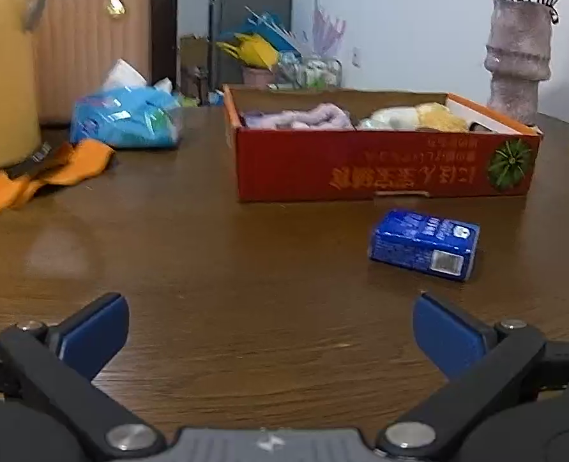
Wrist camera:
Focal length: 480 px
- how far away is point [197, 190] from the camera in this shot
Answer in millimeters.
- 456 millimeters.
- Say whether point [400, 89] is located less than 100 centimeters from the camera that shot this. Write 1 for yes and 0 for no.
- 0
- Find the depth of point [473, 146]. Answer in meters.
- 0.441 meters.
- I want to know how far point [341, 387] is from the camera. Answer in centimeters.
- 23.2 centimeters.
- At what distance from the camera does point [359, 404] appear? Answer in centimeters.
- 22.0 centimeters.
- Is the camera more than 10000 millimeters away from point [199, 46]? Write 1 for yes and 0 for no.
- 0
